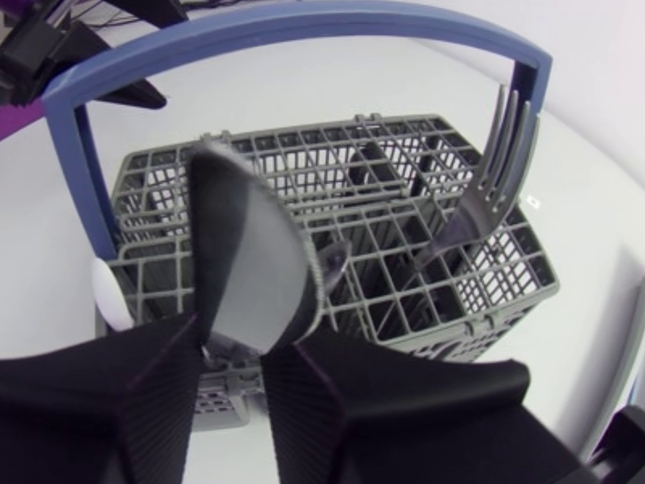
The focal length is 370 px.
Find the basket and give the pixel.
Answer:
(411, 276)

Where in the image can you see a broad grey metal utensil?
(250,255)

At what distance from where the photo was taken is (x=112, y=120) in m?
0.424

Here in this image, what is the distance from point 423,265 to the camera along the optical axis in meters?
0.166

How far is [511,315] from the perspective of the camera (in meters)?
0.163

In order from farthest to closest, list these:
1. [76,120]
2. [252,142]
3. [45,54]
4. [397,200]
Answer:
[252,142], [397,200], [45,54], [76,120]

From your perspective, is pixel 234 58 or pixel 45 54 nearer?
pixel 45 54

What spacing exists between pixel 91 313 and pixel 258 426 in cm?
16.4

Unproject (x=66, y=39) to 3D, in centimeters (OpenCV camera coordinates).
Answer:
(-11.5, -9.6, 12.1)

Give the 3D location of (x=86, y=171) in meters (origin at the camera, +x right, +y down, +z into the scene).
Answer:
(-0.081, -0.024, 0.106)

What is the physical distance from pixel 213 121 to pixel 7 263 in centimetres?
29.8

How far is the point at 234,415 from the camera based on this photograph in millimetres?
190

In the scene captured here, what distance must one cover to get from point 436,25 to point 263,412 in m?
0.235

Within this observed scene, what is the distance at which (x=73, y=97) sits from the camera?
84mm

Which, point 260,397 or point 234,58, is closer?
point 260,397

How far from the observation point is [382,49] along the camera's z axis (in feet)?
1.974

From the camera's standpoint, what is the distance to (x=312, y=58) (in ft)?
1.817

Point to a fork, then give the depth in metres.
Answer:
[492, 173], 0.126 metres

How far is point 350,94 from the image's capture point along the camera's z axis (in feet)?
1.589

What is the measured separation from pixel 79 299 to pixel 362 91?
0.441m

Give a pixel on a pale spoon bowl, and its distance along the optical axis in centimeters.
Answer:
[110,291], 11.8 centimeters
